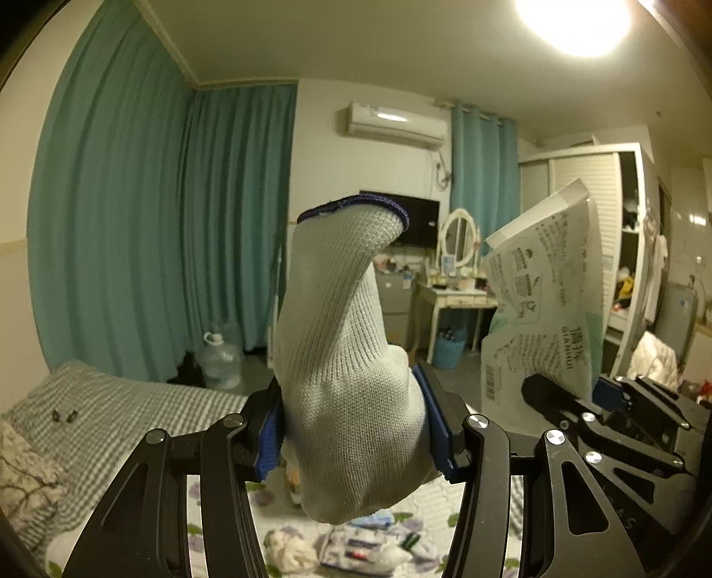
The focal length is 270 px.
Is the distance from the camera to the limp knitted glove at pixel (x=342, y=382) smaller than the distance from the camera to the spot at (x=326, y=178)? (yes/no)
yes
Out of the spot at (x=324, y=359) and the spot at (x=429, y=200), which is closer in?
the spot at (x=324, y=359)
how far away is the spot at (x=399, y=288) from the camera in this shot
[feet]
6.5 ft
Depth estimate for the spot at (x=313, y=493), please. [feet]
0.3 ft
Estimate depth: the spot at (x=321, y=162). [feet]
6.6 ft
How far into the scene is the spot at (x=265, y=374), counting from the camera (feet)?
6.6 ft
